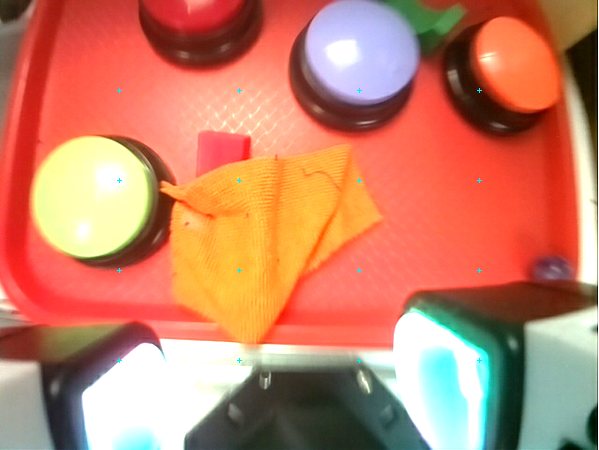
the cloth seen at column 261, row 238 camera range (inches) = 7.7
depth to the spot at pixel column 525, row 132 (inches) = 9.0
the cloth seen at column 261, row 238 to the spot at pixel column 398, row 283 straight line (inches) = 4.0
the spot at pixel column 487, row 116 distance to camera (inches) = 8.5
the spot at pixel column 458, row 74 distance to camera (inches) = 8.4
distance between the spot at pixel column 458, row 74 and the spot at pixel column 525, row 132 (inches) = 3.0
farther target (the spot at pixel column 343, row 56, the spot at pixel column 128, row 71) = spot at pixel column 128, row 71
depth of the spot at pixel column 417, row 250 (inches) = 8.6
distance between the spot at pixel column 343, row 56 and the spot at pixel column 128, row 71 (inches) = 6.2
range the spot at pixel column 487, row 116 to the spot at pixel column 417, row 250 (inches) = 4.4
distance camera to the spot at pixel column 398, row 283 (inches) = 8.5
